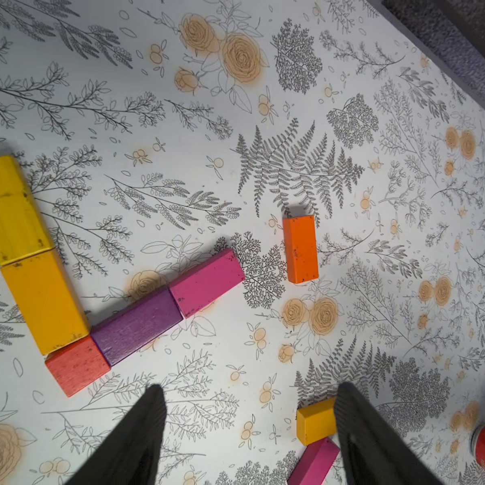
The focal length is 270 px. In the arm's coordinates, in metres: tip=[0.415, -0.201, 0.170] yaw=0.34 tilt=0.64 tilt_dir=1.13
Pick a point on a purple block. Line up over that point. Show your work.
Purple block: at (137, 325)
Spot straight below the gripper: (168, 305)
Gap right in the picture ≈ -0.023 m
Gap up in the picture ≈ -0.012 m
Picture right, in the arm's axes = (cos(yaw), sin(yaw)) = (cos(0.34), sin(0.34)) = (0.943, 0.333)
Picture up, in the arm's axes = (-sin(yaw), cos(yaw)) = (-0.333, 0.943)
Move = gap right × picture right + gap up × picture up = -0.023 × (0.943, 0.333) + (-0.012) × (-0.333, 0.943) = (-0.018, -0.019) m
Target = tip + move = (0.415, -0.201) + (-0.018, -0.019) = (0.397, -0.220) m
Distance to move = √((-0.018)² + (-0.019)²) = 0.026 m
Lined up before moving (within 0.02 m)? 0.026 ≥ 0.02, so no
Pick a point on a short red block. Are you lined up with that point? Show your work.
Short red block: at (77, 365)
Spot straight below the gripper: (168, 305)
Gap right in the picture ≈ -0.062 m
Gap up in the picture ≈ -0.033 m
Picture right, in the arm's axes = (cos(yaw), sin(yaw)) = (cos(0.34), sin(0.34)) = (0.943, 0.333)
Picture up, in the arm's axes = (-sin(yaw), cos(yaw)) = (-0.333, 0.943)
Move = gap right × picture right + gap up × picture up = -0.062 × (0.943, 0.333) + (-0.033) × (-0.333, 0.943) = (-0.047, -0.052) m
Target = tip + move = (0.415, -0.201) + (-0.047, -0.052) = (0.368, -0.253) m
Distance to move = √((-0.047)² + (-0.052)²) = 0.070 m
Lined up (within 0.02 m)? 0.070 ≥ 0.02, so no
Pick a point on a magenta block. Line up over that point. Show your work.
Magenta block: at (205, 281)
Spot straight below the gripper: (168, 305)
Gap right in the picture ≈ 0.030 m
Gap up in the picture ≈ 0.015 m
Picture right, in the arm's axes = (cos(yaw), sin(yaw)) = (cos(0.34), sin(0.34)) = (0.943, 0.333)
Picture up, in the arm's axes = (-sin(yaw), cos(yaw)) = (-0.333, 0.943)
Move = gap right × picture right + gap up × picture up = 0.030 × (0.943, 0.333) + 0.015 × (-0.333, 0.943) = (0.023, 0.024) m
Target = tip + move = (0.415, -0.201) + (0.023, 0.024) = (0.438, -0.177) m
Distance to move = √(0.023² + 0.024²) = 0.033 m
Lined up before moving (within 0.02 m)? 0.033 ≥ 0.02, so no
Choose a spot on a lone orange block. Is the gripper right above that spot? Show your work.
Lone orange block: at (300, 249)
Spot straight below the gripper: (168, 305)
Gap right in the picture ≈ 0.124 m
Gap up in the picture ≈ 0.038 m
Picture right, in the arm's axes = (cos(yaw), sin(yaw)) = (cos(0.34), sin(0.34)) = (0.943, 0.333)
Picture up, in the arm's axes = (-sin(yaw), cos(yaw)) = (-0.333, 0.943)
Move = gap right × picture right + gap up × picture up = 0.124 × (0.943, 0.333) + 0.038 × (-0.333, 0.943) = (0.104, 0.077) m
Target = tip + move = (0.415, -0.201) + (0.104, 0.077) = (0.519, -0.124) m
Distance to move = √(0.104² + 0.077²) = 0.129 m
Lined up (within 0.02 m)? 0.129 ≥ 0.02, so no
